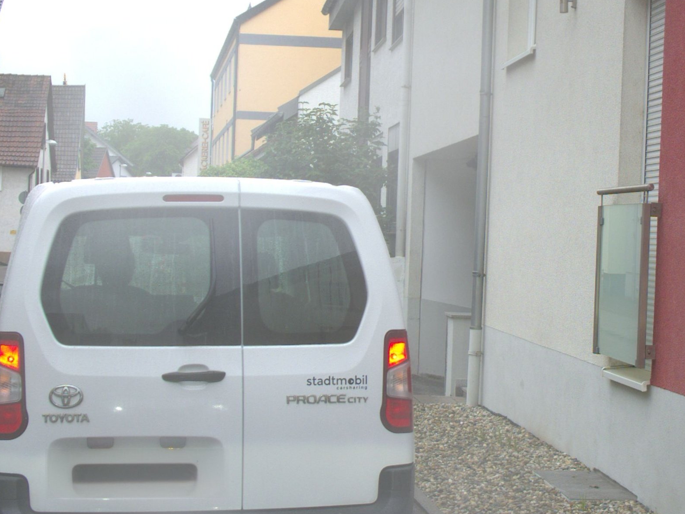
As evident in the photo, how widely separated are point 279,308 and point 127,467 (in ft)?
2.76

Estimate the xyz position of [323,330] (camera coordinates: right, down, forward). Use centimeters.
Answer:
(-8, 28, 585)

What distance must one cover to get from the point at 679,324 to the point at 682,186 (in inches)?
29.9

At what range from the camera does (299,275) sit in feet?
19.3

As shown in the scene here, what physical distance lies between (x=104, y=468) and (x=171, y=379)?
0.42m

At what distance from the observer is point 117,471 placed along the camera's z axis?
18.8ft

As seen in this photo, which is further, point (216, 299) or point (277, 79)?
point (277, 79)

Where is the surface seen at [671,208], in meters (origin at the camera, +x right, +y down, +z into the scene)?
(1.85, -0.27, 8.39)

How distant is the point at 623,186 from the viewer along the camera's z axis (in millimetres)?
9582

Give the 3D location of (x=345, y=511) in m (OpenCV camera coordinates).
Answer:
(0.01, 0.99, 5.83)

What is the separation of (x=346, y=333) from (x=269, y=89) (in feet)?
160

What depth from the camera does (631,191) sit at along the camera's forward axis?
9.39 m

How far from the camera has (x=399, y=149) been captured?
22686 millimetres

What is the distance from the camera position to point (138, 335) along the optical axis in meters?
5.75

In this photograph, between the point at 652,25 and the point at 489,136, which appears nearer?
the point at 652,25

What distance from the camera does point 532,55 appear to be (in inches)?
520

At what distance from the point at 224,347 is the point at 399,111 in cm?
1724

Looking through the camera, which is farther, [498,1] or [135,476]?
[498,1]

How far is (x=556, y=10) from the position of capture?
11730 mm

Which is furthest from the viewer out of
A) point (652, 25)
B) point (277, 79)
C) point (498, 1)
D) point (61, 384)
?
point (277, 79)

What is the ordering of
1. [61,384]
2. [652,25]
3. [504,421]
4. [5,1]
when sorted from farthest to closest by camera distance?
1. [5,1]
2. [504,421]
3. [652,25]
4. [61,384]

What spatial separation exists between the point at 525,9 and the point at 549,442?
4019mm

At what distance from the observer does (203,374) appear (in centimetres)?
576
